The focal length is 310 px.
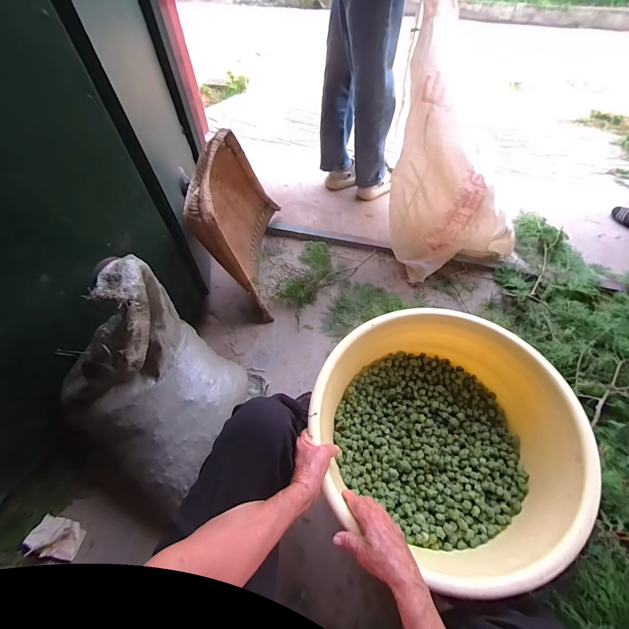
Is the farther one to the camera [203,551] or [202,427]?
[202,427]

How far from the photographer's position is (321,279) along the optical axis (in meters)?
1.091

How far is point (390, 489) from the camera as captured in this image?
1.974 feet

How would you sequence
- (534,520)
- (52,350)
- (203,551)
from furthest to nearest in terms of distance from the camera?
(52,350) → (534,520) → (203,551)

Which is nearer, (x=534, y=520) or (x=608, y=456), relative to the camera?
(x=534, y=520)

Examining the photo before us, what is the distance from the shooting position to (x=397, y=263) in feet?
3.828

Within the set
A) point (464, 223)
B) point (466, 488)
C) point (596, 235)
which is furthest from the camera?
point (596, 235)

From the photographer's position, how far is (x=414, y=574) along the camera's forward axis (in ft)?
1.235

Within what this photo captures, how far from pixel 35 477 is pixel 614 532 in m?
1.284

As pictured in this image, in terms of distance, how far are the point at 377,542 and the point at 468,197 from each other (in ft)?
3.099

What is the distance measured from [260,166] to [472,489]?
1.489 meters

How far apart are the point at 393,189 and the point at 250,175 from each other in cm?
49.0

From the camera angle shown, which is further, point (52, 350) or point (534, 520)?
point (52, 350)

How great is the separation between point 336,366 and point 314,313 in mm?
480

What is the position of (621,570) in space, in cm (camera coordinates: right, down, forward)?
(59.1, 49.2, 59.3)

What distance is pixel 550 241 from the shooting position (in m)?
1.173

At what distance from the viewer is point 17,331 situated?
603 millimetres

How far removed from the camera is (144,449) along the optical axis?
2.371 feet

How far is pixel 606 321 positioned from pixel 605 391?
238mm

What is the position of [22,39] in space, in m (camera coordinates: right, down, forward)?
(-0.413, -0.389, 0.439)

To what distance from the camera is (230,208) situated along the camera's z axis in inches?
42.48

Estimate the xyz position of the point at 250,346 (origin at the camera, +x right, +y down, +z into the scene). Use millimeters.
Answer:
(-212, 104, 1020)

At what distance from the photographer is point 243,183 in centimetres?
107.5
